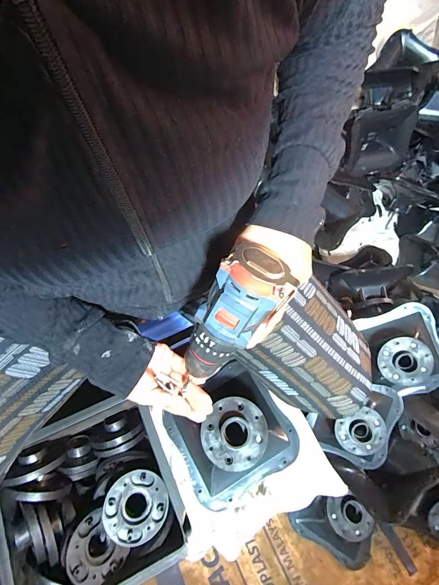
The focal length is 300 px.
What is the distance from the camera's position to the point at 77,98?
14.9 centimetres

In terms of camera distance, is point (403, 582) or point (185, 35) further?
point (403, 582)

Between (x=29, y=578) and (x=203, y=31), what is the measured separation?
0.670 meters

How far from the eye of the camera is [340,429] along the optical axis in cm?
61.2

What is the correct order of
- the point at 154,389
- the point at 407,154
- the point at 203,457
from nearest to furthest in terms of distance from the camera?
the point at 154,389 < the point at 203,457 < the point at 407,154

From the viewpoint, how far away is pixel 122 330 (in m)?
0.348

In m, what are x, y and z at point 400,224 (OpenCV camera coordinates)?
(0.581, -0.218, 0.974)

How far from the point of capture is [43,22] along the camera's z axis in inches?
5.02

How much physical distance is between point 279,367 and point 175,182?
0.334 metres

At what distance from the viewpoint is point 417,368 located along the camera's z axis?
58.9cm

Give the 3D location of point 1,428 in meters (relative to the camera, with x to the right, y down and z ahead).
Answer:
(-0.262, 0.164, 0.364)

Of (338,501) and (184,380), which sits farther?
(338,501)

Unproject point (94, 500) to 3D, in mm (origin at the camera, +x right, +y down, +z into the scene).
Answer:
(-199, 333, 484)

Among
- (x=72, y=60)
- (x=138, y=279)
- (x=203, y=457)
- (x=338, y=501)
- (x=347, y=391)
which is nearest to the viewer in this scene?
(x=72, y=60)

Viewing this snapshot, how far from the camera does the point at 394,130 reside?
928mm

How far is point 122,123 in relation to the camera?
0.541 ft

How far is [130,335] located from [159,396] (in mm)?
81

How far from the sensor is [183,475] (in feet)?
1.571

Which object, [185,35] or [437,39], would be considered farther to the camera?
[437,39]

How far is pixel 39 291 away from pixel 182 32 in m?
0.261

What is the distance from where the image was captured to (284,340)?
44.1 cm

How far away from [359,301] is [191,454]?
20.53 inches

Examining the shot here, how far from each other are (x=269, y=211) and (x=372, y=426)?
53.9 cm
